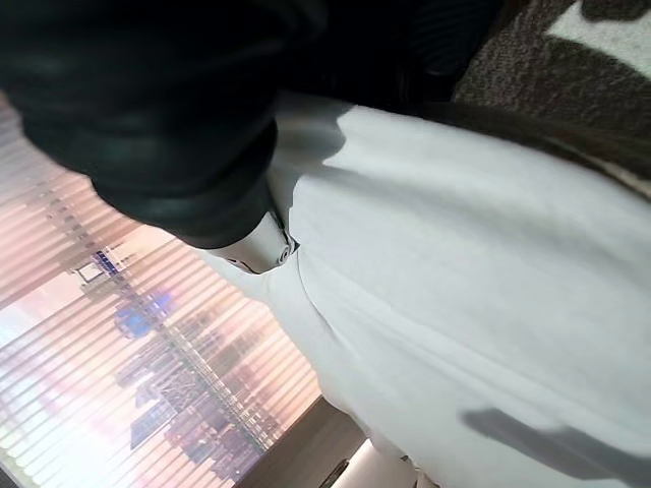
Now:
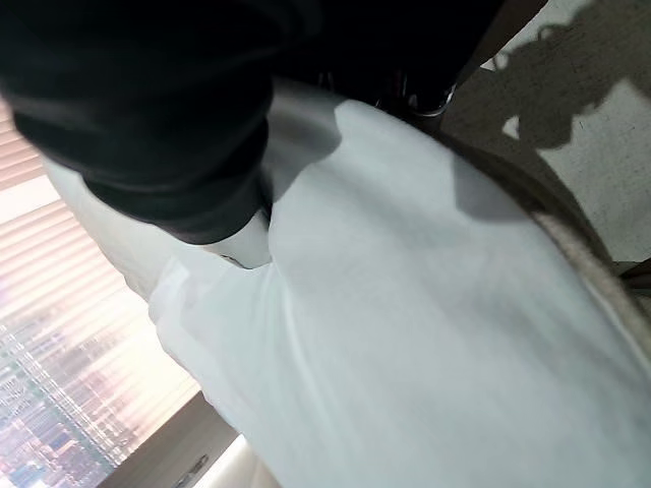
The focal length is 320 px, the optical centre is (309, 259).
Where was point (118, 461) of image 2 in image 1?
[266, 445]
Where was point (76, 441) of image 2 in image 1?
[233, 425]
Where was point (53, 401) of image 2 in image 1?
[215, 390]
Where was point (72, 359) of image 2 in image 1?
[227, 355]
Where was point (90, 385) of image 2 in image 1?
[241, 379]
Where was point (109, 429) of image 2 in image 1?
[257, 416]
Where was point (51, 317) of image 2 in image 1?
[209, 319]
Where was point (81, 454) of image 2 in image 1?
[237, 436]
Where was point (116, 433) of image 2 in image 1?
[262, 419]
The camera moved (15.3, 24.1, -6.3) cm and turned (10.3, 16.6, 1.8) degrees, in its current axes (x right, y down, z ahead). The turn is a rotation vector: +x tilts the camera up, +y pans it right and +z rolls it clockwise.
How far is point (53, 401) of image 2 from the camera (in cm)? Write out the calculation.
Match in image 1: (215, 390)
Lens distortion: small
With the camera's turn undone = (215, 390) rotated by (-10.3, -16.6, -1.8) degrees = (90, 497)
Disparity in y = 497 − 401 = 96 px
Pixels from centre = 497 − 259 = 238 px
Depth = (focal length × move down − pixels from centre × move ahead) / disparity = (320 × 24.1 − 238 × (-6.3)) / 96 = (7712 − (-1499.4)) / 96 = 9211.4 / 96 = 96.0 cm
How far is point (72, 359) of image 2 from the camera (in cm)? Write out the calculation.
Match in image 1: (227, 355)
Lens distortion: small
With the camera's turn undone = (227, 355) rotated by (-10.3, -16.6, -1.8) degrees = (109, 446)
Disparity in y = 446 − 359 = 87 px
Pixels from centre = 446 − 259 = 187 px
Depth = (focal length × move down − pixels from centre × move ahead) / disparity = (320 × 24.1 − 187 × (-6.3)) / 87 = (7712 − (-1178.1)) / 87 = 8890.1 / 87 = 102.2 cm
